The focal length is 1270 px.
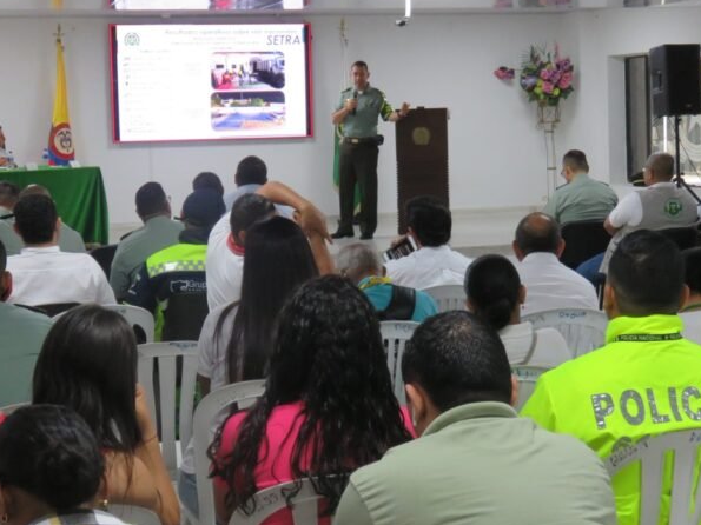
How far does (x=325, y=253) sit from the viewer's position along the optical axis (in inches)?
186

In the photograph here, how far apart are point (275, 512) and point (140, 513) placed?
351 millimetres

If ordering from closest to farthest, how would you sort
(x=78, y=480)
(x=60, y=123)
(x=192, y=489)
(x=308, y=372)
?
(x=78, y=480), (x=308, y=372), (x=192, y=489), (x=60, y=123)

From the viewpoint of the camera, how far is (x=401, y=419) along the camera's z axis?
2514 millimetres

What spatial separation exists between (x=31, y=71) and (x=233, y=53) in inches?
91.0

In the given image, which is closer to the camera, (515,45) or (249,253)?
(249,253)

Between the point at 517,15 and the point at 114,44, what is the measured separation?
5.14 meters

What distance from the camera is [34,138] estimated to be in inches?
565

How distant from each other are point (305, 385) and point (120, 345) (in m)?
0.42

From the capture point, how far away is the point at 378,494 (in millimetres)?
1896

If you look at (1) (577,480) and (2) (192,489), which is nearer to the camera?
(1) (577,480)

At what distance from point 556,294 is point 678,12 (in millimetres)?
10268

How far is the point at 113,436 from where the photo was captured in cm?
263

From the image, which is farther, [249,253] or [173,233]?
[173,233]

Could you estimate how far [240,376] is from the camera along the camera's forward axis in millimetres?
3488

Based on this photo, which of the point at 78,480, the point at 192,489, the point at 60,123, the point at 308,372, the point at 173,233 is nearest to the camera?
the point at 78,480

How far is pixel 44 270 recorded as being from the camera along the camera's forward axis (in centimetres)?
470

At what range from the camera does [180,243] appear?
568 cm

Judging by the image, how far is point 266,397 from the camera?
8.24 feet

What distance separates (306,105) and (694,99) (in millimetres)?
5005

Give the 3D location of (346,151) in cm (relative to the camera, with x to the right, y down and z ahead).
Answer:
(-4, -111, 1262)

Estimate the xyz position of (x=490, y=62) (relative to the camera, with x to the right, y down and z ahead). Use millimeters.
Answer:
(1784, -2541, 16055)

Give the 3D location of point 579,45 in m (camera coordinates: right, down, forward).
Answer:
(2.88, -2.74, 15.87)
